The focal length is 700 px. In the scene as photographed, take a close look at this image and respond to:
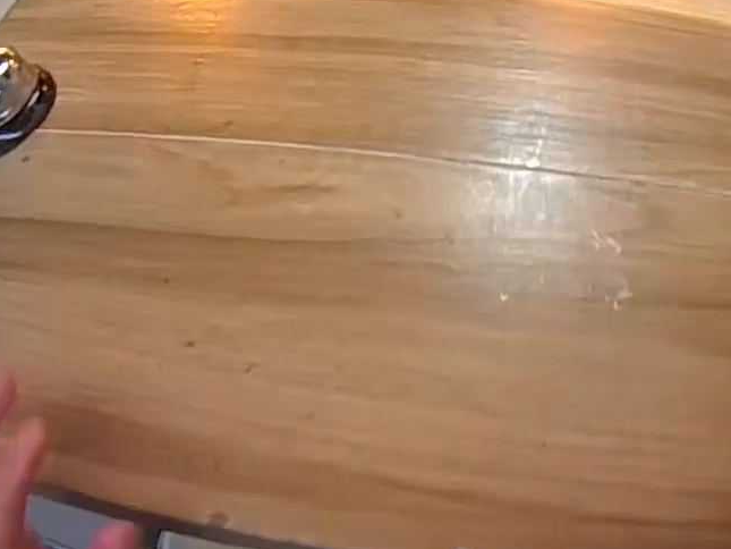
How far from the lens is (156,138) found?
38.2 cm

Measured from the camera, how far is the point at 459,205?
1.129ft

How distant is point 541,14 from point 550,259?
0.624 feet

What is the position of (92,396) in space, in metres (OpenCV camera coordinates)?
(-0.127, 0.055, 0.301)

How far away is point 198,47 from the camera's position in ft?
1.379

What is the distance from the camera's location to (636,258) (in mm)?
320

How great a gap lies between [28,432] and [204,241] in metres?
0.163

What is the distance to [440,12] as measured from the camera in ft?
1.377

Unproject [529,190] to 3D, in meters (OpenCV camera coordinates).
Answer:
(0.082, -0.043, 0.345)

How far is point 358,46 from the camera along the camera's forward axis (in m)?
0.407

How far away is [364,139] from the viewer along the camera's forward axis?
36.8 cm

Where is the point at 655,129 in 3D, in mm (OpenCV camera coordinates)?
(160, -82, 359)

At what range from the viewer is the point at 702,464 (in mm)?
265

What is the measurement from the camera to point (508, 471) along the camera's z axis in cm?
27.4
